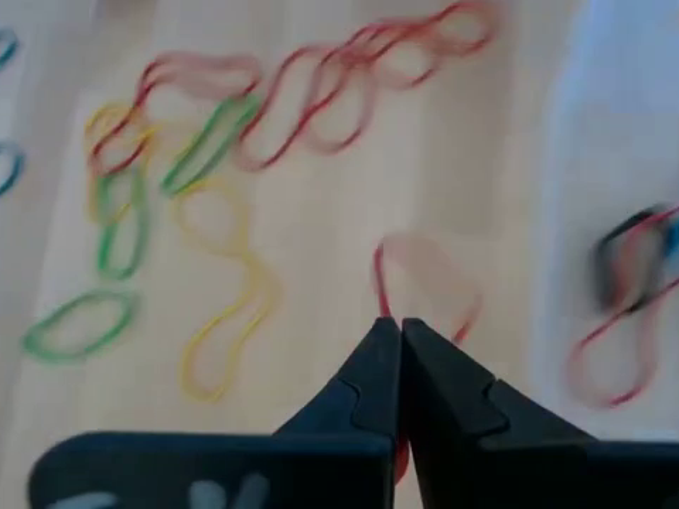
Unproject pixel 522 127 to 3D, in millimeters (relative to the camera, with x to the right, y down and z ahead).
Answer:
(103, -71, 257)

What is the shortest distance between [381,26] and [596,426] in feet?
0.837

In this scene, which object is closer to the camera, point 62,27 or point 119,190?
point 119,190

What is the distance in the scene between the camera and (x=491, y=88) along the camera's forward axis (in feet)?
0.863

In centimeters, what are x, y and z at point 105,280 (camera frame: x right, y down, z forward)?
(-14.7, 1.7, 28.8)

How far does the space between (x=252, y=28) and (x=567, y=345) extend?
267 mm

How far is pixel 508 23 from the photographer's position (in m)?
0.267

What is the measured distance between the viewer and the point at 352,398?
0.066m

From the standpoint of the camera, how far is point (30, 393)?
0.285 meters

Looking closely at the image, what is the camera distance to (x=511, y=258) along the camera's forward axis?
0.811 feet

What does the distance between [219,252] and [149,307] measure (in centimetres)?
5.6

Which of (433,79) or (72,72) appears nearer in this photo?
(433,79)

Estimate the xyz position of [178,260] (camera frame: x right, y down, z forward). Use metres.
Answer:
(-0.098, 0.004, 0.281)

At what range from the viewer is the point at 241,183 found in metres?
0.281

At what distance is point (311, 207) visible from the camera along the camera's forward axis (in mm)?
271

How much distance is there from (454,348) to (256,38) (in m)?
0.271

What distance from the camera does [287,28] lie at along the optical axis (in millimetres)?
291

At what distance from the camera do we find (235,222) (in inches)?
10.95

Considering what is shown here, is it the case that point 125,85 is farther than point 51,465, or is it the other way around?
point 125,85

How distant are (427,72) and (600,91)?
96mm

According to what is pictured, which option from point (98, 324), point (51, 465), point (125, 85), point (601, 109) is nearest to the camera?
point (51, 465)

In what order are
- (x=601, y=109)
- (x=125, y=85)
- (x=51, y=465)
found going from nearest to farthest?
(x=51, y=465), (x=601, y=109), (x=125, y=85)
